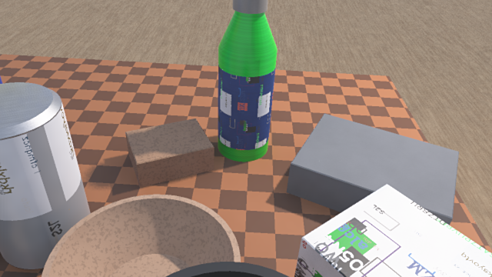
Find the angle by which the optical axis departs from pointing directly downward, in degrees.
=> about 55°
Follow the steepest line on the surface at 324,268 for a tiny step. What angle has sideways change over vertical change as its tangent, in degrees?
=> about 0°
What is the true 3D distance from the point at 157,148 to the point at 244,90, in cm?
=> about 9.7 cm
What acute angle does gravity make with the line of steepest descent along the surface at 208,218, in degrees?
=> about 21°
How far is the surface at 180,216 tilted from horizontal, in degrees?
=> about 60°
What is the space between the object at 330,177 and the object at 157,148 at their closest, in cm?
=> about 7.5 cm
